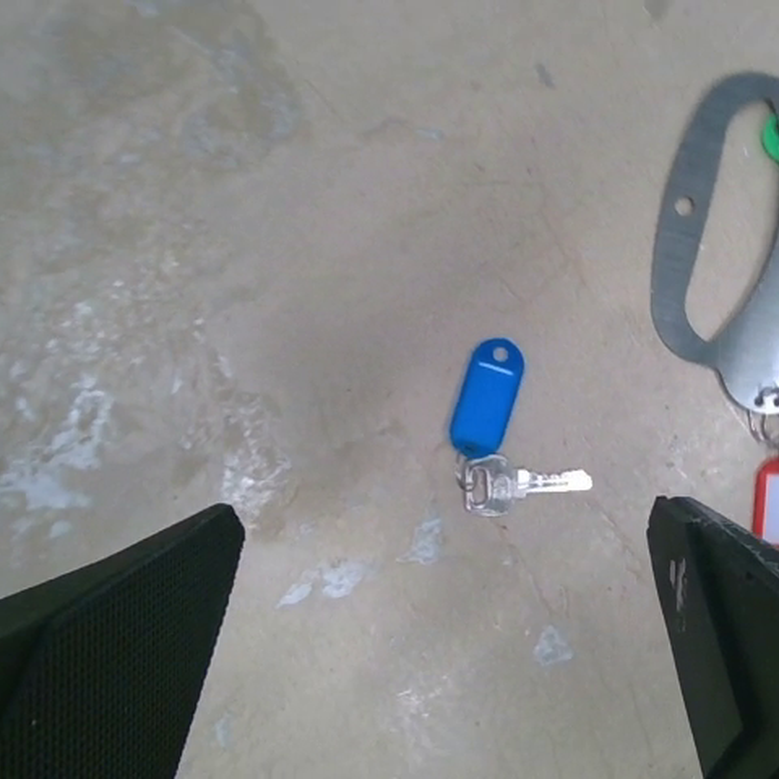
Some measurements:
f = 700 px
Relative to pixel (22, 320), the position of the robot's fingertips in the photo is lower.
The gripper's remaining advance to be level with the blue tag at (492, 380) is 10.9 cm.
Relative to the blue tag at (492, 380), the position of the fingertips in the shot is lower.
